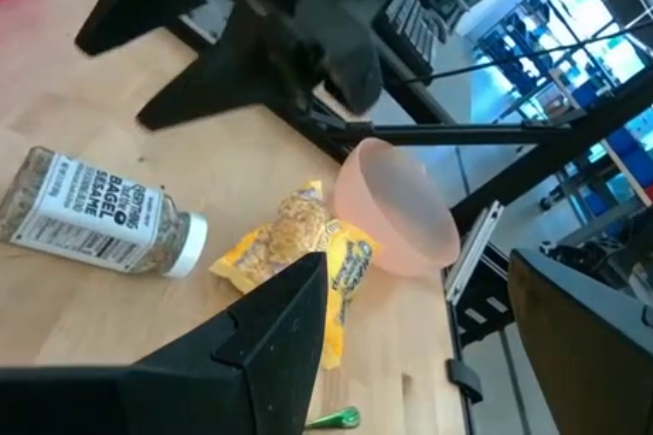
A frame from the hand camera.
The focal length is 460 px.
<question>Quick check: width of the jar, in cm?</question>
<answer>About 5.4 cm.</answer>
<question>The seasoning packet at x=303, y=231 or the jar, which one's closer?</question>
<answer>The jar.</answer>
